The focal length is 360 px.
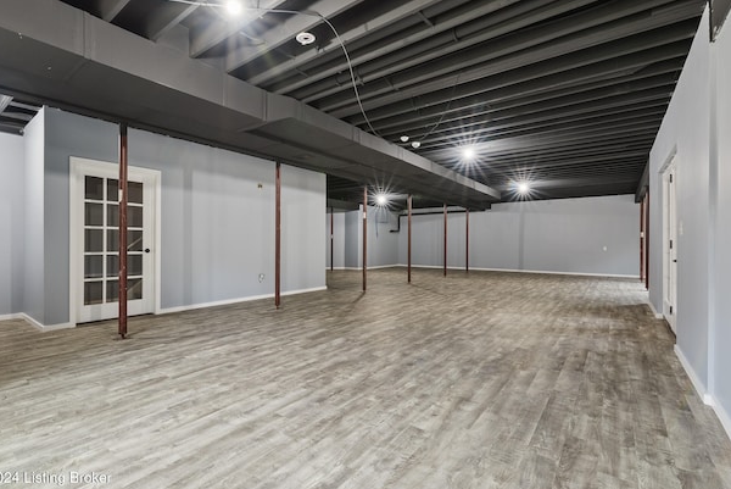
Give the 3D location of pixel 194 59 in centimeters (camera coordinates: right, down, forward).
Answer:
(-166, -179, 347)

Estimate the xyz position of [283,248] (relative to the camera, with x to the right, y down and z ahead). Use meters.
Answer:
(-1.61, 0.07, 7.03)

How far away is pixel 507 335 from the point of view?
14.0ft

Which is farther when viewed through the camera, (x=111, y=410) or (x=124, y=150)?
(x=124, y=150)

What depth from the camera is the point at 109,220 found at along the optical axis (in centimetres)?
486

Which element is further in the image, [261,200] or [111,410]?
[261,200]

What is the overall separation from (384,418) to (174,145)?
4.97 meters

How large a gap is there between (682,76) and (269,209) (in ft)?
19.1

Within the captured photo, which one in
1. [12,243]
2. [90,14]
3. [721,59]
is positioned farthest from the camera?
[12,243]

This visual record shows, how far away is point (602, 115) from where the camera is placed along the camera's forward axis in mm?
4912

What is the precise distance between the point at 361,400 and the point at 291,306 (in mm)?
3643

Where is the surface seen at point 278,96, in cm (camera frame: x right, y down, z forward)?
(-104, -176, 428)

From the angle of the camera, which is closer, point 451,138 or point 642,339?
point 642,339

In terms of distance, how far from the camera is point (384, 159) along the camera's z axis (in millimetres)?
6310

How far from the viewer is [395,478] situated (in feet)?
5.49

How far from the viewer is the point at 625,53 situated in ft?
10.7

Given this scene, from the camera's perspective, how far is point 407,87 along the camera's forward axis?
13.7ft

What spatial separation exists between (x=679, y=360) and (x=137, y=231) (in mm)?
6505

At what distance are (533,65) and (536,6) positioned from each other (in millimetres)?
1165

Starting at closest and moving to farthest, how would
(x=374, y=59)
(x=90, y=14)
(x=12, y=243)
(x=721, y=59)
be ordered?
(x=721, y=59)
(x=90, y=14)
(x=374, y=59)
(x=12, y=243)

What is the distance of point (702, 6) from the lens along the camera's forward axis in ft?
8.67

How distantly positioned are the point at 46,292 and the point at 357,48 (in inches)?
178

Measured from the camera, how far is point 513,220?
13.5 metres
